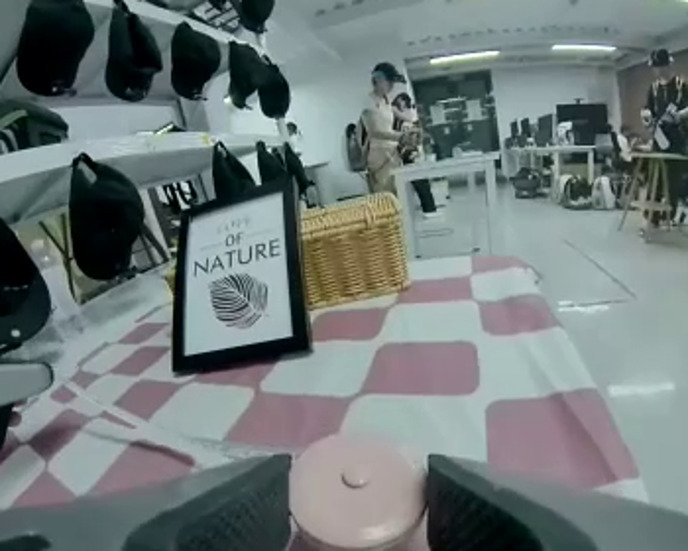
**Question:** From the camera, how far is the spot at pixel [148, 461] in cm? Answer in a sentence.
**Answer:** Along the camera's viewing axis, the spot at pixel [148, 461] is 17.0 cm out.

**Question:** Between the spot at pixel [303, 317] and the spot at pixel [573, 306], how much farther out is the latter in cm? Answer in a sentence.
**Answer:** From the viewpoint, the spot at pixel [573, 306] is farther than the spot at pixel [303, 317] by approximately 100.5 cm.

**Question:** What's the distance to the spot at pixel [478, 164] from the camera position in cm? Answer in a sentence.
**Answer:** In this image, the depth of the spot at pixel [478, 164] is roughly 148.4 cm.

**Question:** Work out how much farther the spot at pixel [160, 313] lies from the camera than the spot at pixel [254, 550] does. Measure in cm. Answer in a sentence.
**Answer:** The difference in camera distance, the spot at pixel [160, 313] minus the spot at pixel [254, 550], is 42.0 cm.

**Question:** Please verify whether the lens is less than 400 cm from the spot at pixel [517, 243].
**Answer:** yes

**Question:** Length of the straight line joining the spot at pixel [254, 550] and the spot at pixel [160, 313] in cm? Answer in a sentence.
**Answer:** The real-world distance between the spot at pixel [254, 550] and the spot at pixel [160, 313] is approximately 51.9 cm.

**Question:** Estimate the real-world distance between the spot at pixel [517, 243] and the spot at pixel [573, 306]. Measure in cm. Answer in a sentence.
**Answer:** distance from the spot at pixel [517, 243] to the spot at pixel [573, 306] is roughly 110.5 cm

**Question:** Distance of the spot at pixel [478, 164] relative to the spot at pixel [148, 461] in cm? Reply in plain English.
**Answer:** Straight-line distance, the spot at pixel [148, 461] to the spot at pixel [478, 164]: 173.8 cm.

